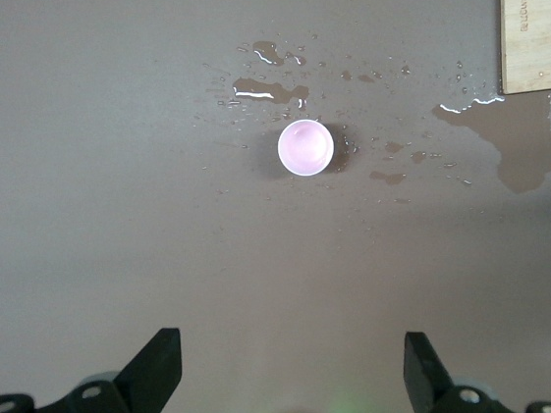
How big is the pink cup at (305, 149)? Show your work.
Physical size ≈ 7.7 cm
Edges: (305, 120), (305, 176)
Size in pixels = 176 - 120 = 56 px
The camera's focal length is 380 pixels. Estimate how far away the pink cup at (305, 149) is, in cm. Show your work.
Distance from the camera = focal length * physical size / size in pixels = 380 * 7.7 / 56 = 52.2 cm
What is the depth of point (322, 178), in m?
0.61
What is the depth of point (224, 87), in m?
0.59
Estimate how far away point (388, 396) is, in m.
0.69
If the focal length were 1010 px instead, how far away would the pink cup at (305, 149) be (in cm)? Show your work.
Distance from the camera = focal length * physical size / size in pixels = 1010 * 7.7 / 56 = 138.9 cm
